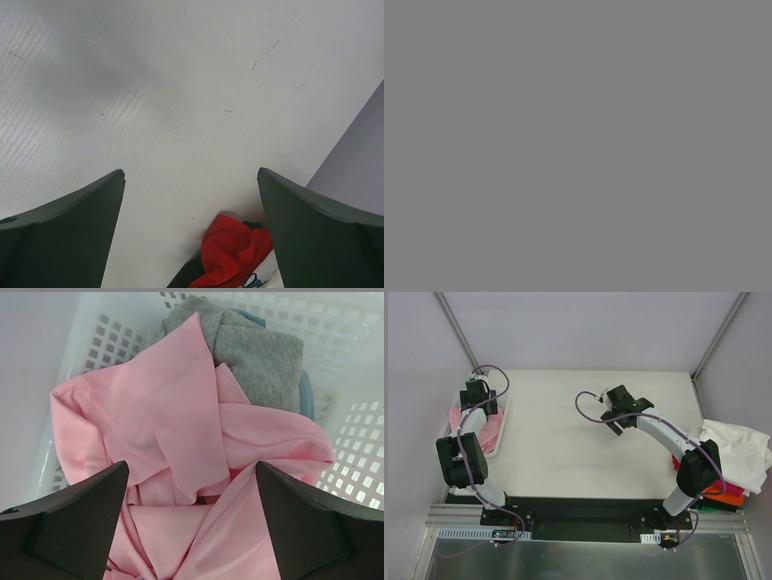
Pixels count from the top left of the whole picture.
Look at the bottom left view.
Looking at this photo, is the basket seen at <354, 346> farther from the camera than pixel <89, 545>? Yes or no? Yes
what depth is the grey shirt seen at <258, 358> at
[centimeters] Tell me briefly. 17.0 cm or so.
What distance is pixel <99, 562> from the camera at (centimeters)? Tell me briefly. 10.6 cm, roughly.
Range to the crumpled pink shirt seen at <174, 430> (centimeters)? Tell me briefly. Somewhere near 17.4 cm.
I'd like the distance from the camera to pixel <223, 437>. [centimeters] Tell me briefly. 16.1 cm from the camera.
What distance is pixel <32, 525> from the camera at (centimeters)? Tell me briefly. The camera is 6.3 cm from pixel <32, 525>.
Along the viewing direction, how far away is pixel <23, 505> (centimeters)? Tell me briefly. 7.7 cm or so.
